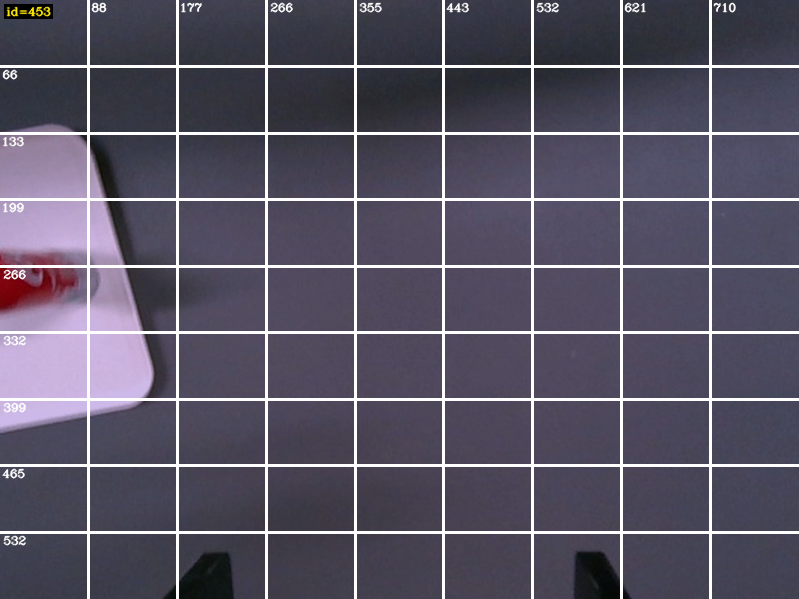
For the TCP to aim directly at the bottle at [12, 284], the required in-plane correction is 30.4 cm to the left and 7.6 cm up.
